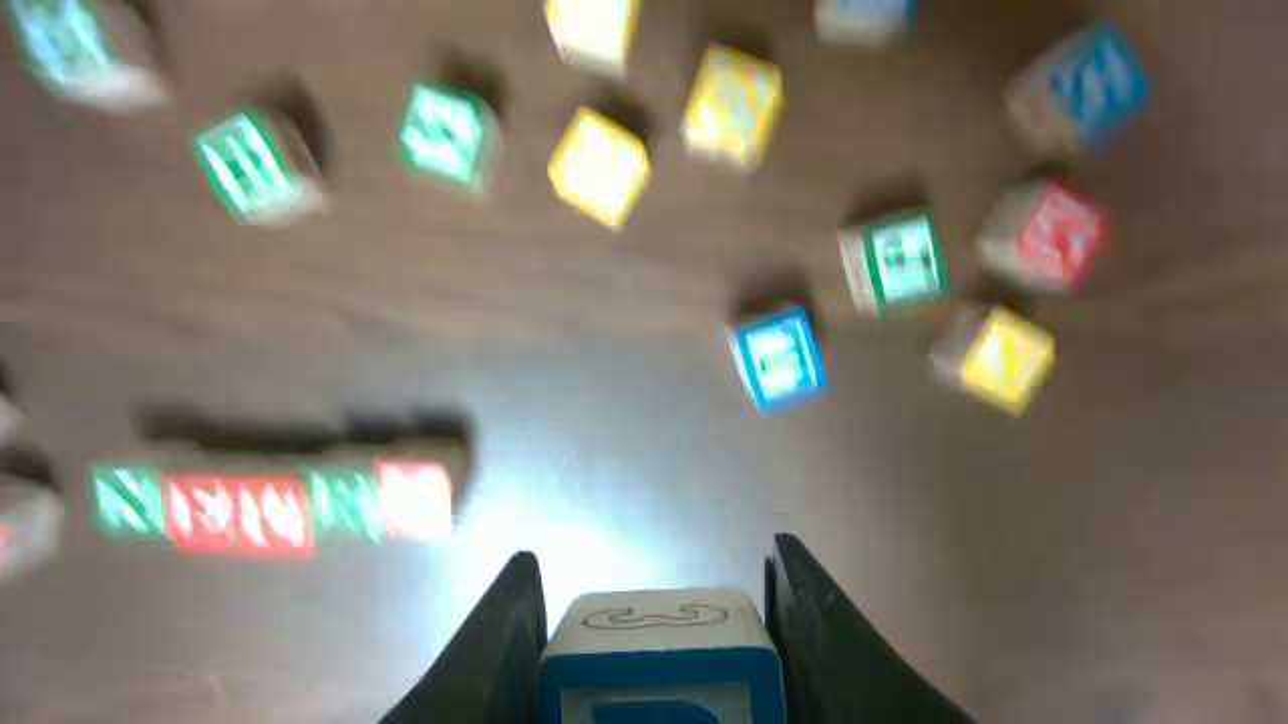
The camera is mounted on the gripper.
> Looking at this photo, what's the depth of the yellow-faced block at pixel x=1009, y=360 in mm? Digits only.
268
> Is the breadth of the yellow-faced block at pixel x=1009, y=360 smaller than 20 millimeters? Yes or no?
no
